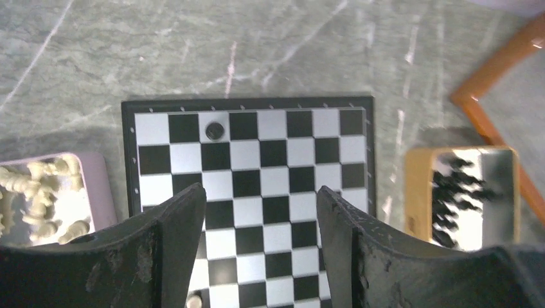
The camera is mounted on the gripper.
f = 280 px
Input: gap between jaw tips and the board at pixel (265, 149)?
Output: 16.3 centimeters
